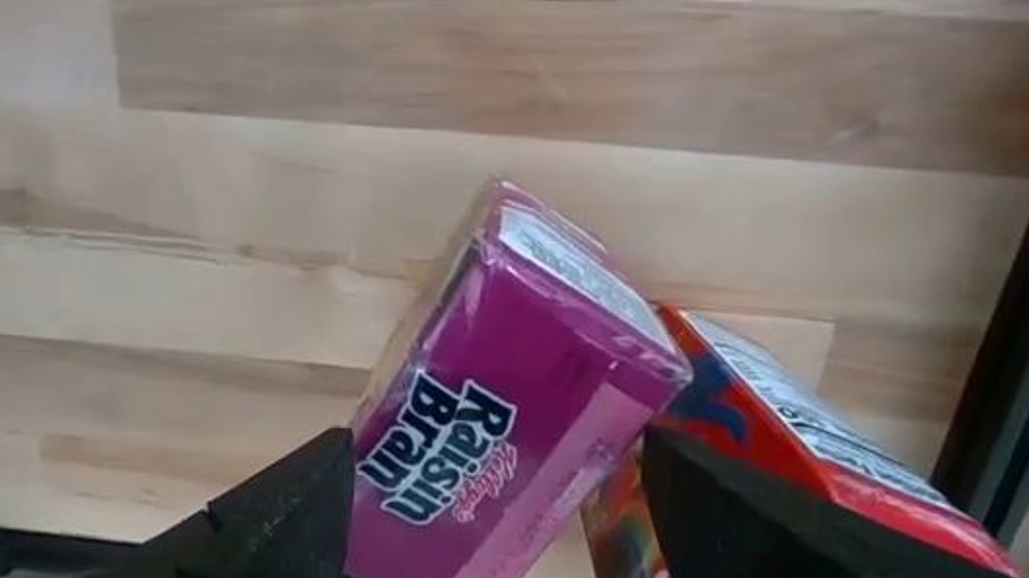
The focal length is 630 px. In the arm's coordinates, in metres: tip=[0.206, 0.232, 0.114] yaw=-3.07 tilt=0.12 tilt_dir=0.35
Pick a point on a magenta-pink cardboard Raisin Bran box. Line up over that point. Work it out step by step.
Magenta-pink cardboard Raisin Bran box: at (532, 364)
Where the gripper would land: (500, 437)
Error right in the picture ≈ 0.005 m
Error up in the picture ≈ 0.014 m
Picture right, in the arm's axes = (cos(yaw), sin(yaw)) = (cos(-3.07), sin(-3.07)) = (-0.997, -0.072)
Picture up, in the arm's axes = (-sin(yaw), cos(yaw)) = (0.072, -0.997)
Move = error right * picture right + error up * picture up = 0.005 * (-0.997, -0.072) + 0.014 * (0.072, -0.997) = (-0.004, -0.014) m
Target = tip + move = (0.206, 0.232) + (-0.004, -0.014) = (0.202, 0.218) m
Length of the move = sqrt((-0.004)^2 + (-0.014)^2) = 0.015 m
Lined up to begin with (within 0.02 m)? 0.015 < 0.02, so yes
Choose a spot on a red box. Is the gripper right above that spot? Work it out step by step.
Red box: at (747, 407)
Where the gripper would land: (500, 437)
Error right in the picture ≈ 0.058 m
Error up in the picture ≈ -0.011 m, after correcting for the viewing angle (in raw pixels, the point is above the landing spot)
Picture right, in the arm's axes = (cos(yaw), sin(yaw)) = (cos(-3.07), sin(-3.07)) = (-0.997, -0.072)
Picture up, in the arm's axes = (-sin(yaw), cos(yaw)) = (0.072, -0.997)
Move = error right * picture right + error up * picture up = 0.058 * (-0.997, -0.072) + (-0.011) * (0.072, -0.997) = (-0.059, 0.007) m
Target = tip + move = (0.206, 0.232) + (-0.059, 0.007) = (0.147, 0.239) m
Length of the move = sqrt((-0.059)^2 + 0.007^2) = 0.059 m
Lined up (within 0.02 m)? 0.059 >= 0.02, so no
